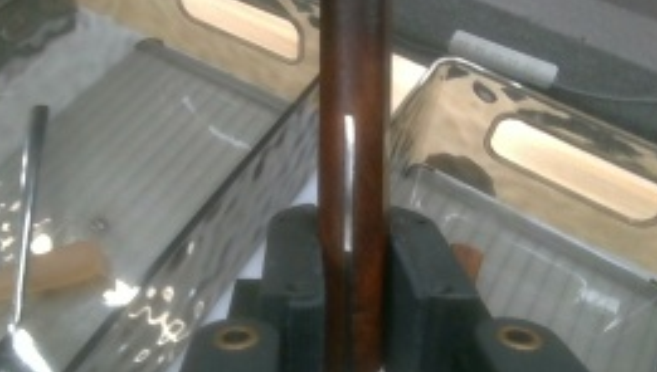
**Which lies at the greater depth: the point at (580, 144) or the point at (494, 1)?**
the point at (494, 1)

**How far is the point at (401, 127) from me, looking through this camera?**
25.9 centimeters

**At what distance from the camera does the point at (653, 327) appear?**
26.7 centimeters

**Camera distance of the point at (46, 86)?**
29.9 centimeters

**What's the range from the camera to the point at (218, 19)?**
31.7 centimeters

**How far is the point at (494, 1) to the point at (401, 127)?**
144.3 centimeters

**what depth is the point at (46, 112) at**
28.9 centimeters

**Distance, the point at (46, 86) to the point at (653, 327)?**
33.8 centimeters

